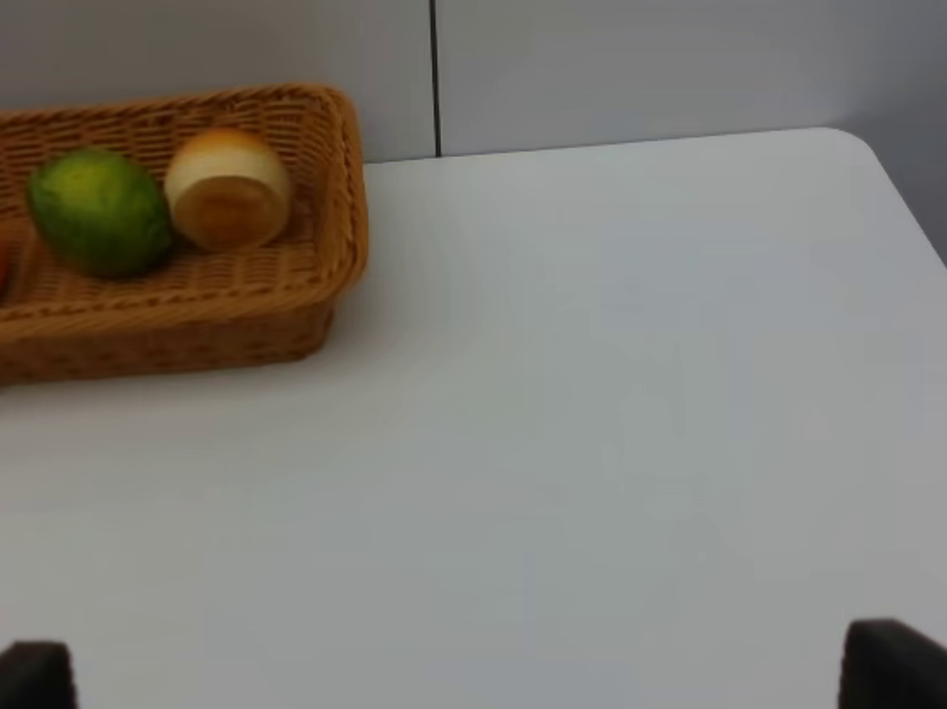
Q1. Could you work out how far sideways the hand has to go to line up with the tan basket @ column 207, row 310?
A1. left 10.3 cm

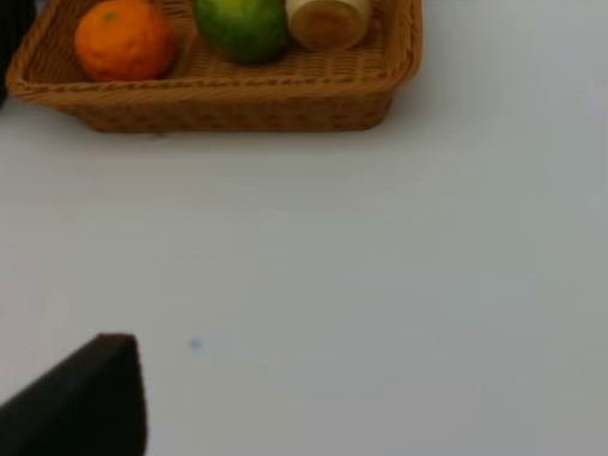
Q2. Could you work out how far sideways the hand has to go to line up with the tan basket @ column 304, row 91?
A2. left 5.6 cm

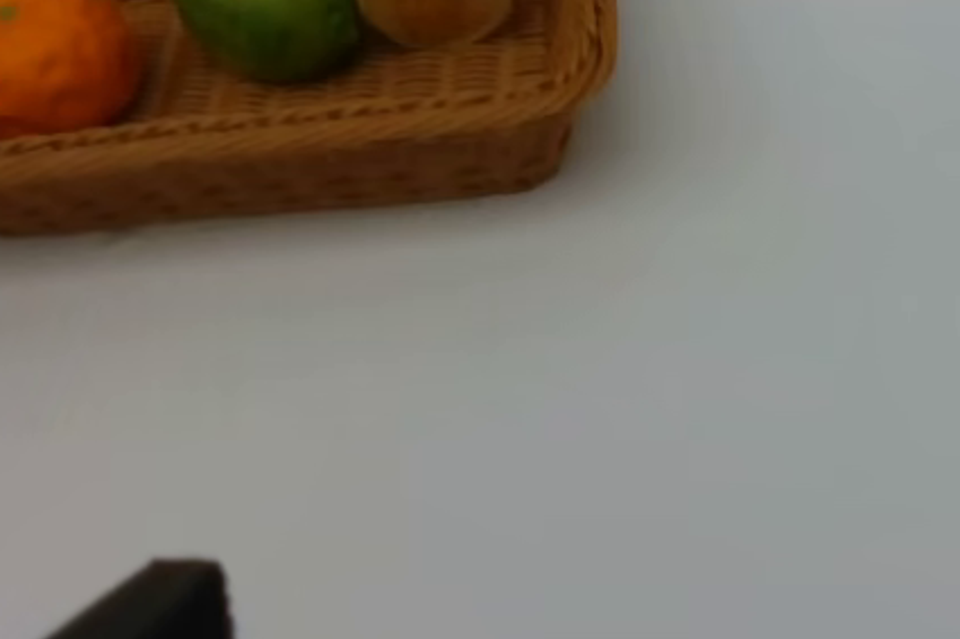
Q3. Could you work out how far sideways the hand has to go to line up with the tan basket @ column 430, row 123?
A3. left 9.5 cm

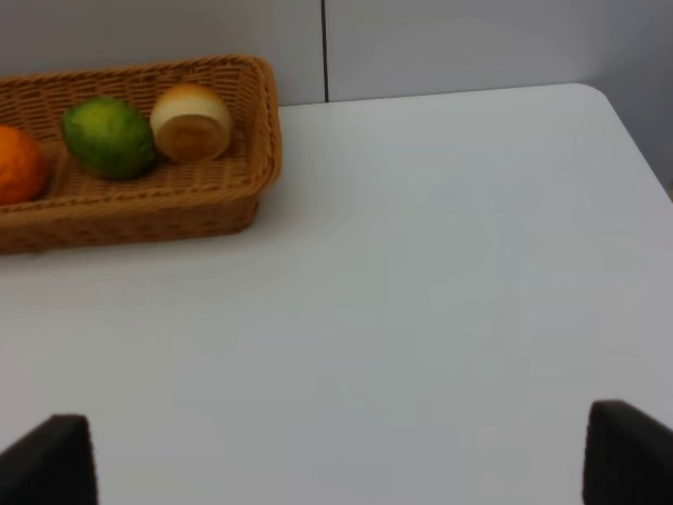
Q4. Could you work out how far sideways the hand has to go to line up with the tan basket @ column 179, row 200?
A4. left 10.3 cm

